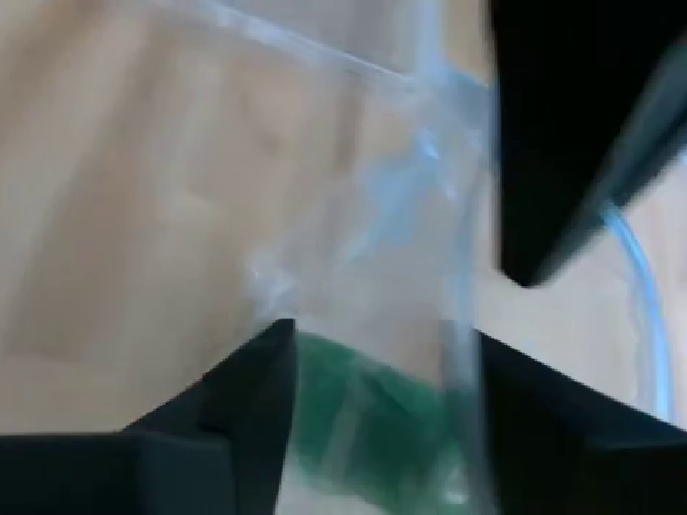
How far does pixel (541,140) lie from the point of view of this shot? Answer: Somewhere near 92 mm.
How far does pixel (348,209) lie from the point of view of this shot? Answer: Somewhere near 262 mm.
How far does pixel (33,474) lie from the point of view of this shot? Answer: Somewhere near 35 mm.
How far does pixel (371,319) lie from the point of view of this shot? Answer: Somewhere near 249 mm.
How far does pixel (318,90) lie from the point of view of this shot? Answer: Somewhere near 275 mm.
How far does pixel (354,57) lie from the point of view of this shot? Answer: Somewhere near 294 mm.
